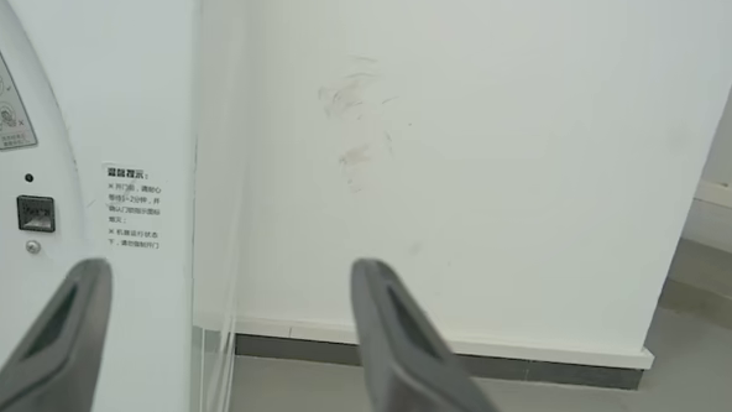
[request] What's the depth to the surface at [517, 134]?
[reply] 99.7 cm
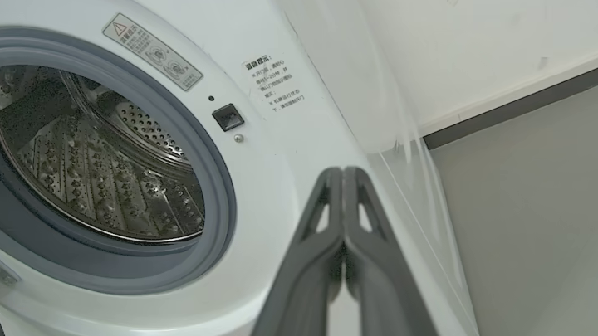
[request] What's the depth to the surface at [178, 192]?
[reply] 86.9 cm
